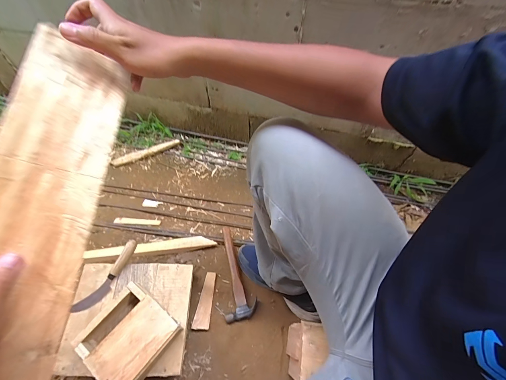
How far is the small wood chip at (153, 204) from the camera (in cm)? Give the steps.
Edge pixels: (142, 202), (162, 203)
Actual span across the line of sight ~ 7.4 cm
Apparent span = sqrt((162 - 142)**2 + (203 - 202)**2) = 20 px
Focal length ~ 250 px
Depth = focal length * actual span / apparent span = 250 * 7.4 / 20 = 92.5 cm
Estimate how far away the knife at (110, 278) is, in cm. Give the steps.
Edge pixels: (136, 242), (75, 313)
Actual span across the line of sight ~ 22.9 cm
Apparent span = sqrt((136 - 75)**2 + (313 - 242)**2) = 94 px
Depth = focal length * actual span / apparent span = 250 * 22.9 / 94 = 60.9 cm
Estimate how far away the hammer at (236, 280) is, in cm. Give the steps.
Edge pixels: (228, 227), (230, 323)
Actual span across the line of sight ~ 28.5 cm
Apparent span = sqrt((230 - 228)**2 + (323 - 227)**2) = 96 px
Depth = focal length * actual span / apparent span = 250 * 28.5 / 96 = 74.2 cm
